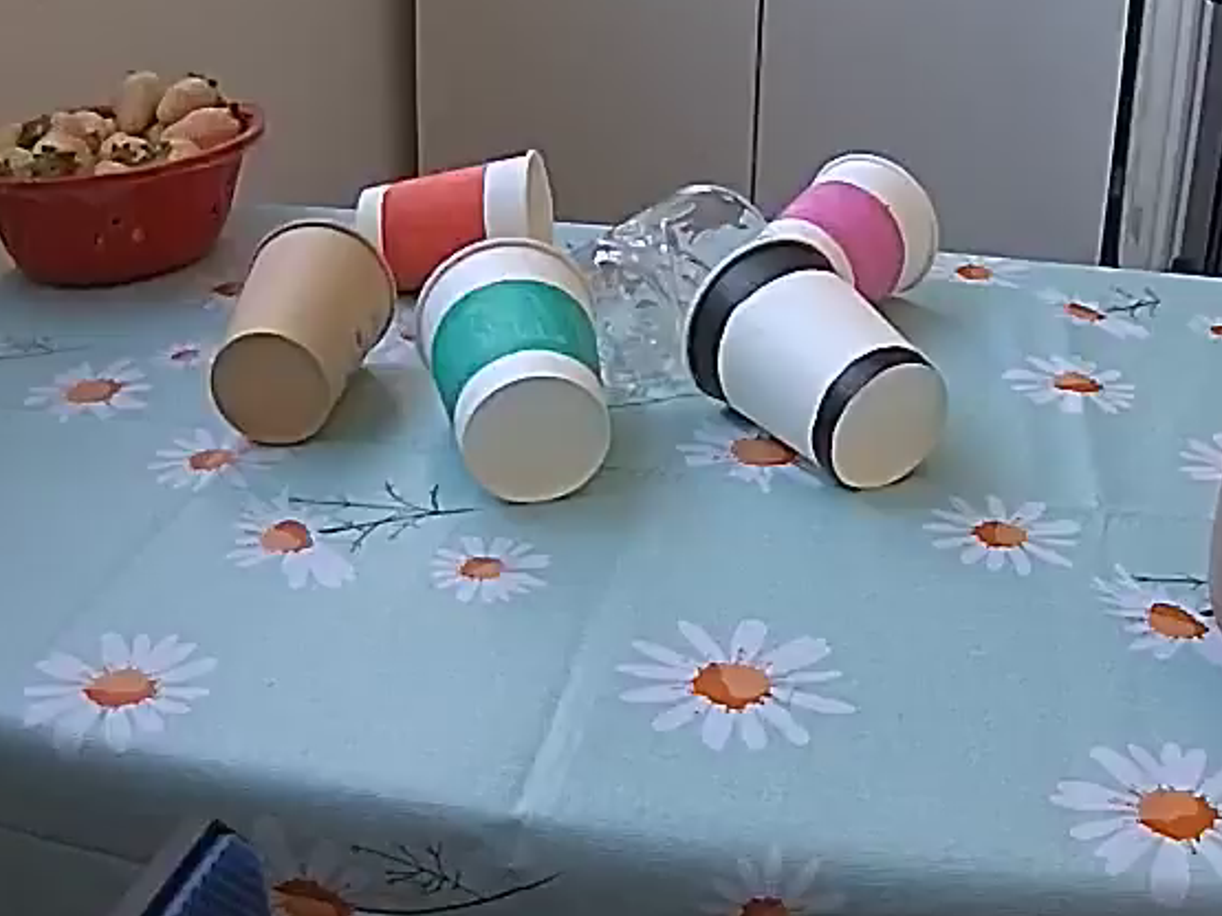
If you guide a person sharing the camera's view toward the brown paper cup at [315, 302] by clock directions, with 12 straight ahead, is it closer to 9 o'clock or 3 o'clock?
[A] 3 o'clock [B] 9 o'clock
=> B
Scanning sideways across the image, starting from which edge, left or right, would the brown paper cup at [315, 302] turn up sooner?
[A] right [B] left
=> B
